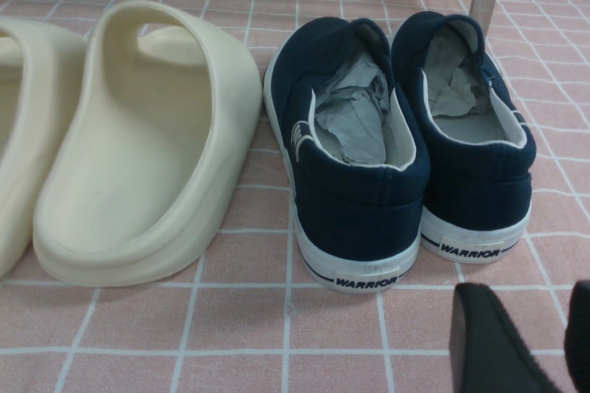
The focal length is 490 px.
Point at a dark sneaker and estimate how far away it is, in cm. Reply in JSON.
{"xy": [446, 85], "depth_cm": 34.2}
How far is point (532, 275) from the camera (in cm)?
28.1
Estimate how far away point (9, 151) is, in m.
0.284
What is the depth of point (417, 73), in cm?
31.4
